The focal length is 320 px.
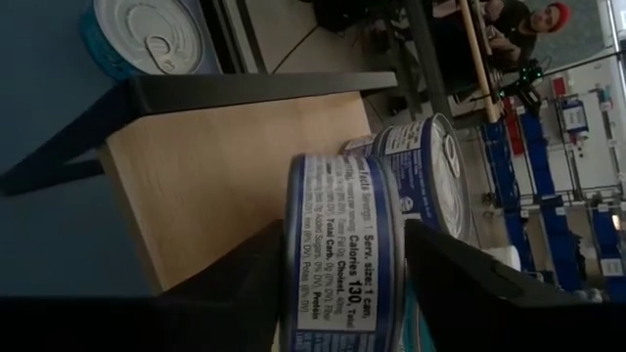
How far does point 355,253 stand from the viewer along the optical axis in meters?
0.083

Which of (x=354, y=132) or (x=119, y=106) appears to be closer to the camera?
(x=119, y=106)

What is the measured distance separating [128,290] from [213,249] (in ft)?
0.501

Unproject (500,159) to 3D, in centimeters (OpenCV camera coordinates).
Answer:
(242.4, -23.4, 416.5)

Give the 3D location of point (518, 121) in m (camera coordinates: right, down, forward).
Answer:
(2.531, -0.697, 3.944)

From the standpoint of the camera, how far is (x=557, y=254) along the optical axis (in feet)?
12.839

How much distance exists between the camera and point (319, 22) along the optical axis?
2.109 meters

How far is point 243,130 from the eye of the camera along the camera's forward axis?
155mm

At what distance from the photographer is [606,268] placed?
3.719 meters

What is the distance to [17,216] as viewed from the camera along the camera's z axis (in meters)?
0.194

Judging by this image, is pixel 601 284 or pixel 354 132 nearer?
pixel 354 132

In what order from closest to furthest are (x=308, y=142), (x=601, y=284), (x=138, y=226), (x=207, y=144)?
(x=138, y=226), (x=207, y=144), (x=308, y=142), (x=601, y=284)

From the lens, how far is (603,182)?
11.133ft

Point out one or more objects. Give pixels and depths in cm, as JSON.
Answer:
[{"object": "board", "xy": [225, 167], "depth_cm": 14.2}, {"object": "blue-labelled tin", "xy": [341, 255], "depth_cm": 8.2}]

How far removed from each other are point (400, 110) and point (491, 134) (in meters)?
2.168

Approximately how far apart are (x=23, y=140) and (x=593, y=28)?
11.188 ft

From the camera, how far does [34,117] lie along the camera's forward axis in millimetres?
209

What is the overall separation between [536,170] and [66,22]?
4.558 meters
